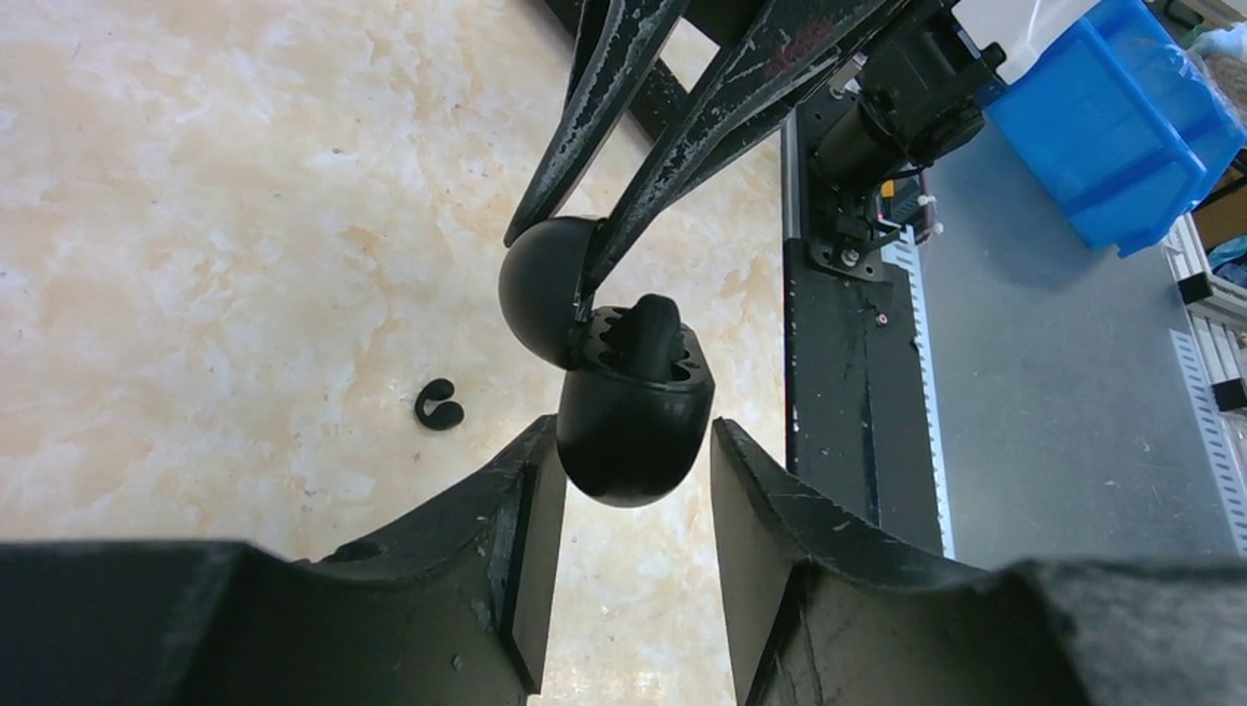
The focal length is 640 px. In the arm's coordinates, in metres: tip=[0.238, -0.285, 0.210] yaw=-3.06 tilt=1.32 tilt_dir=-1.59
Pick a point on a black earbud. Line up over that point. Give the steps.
Black earbud: pixel (438, 419)
Going straight down, the gripper lands at: (633, 435)
Error right in the picture ≈ -0.035 m
Error up in the picture ≈ 0.059 m
Picture right, in the arm's axes = (cos(yaw), sin(yaw)) = (cos(-3.06), sin(-3.06)) = (-0.997, -0.082)
Picture up, in the arm's axes = (-sin(yaw), cos(yaw)) = (0.082, -0.997)
Move = error right · picture right + error up · picture up = -0.035 · (-0.997, -0.082) + 0.059 · (0.082, -0.997) = (0.040, -0.056) m
Target = tip + move = (0.238, -0.285) + (0.040, -0.056) = (0.278, -0.341) m
Length of the move = √(0.040² + (-0.056)²) = 0.069 m
Lined up to begin with (within 0.02 m)? 0.069 ≥ 0.02, so no
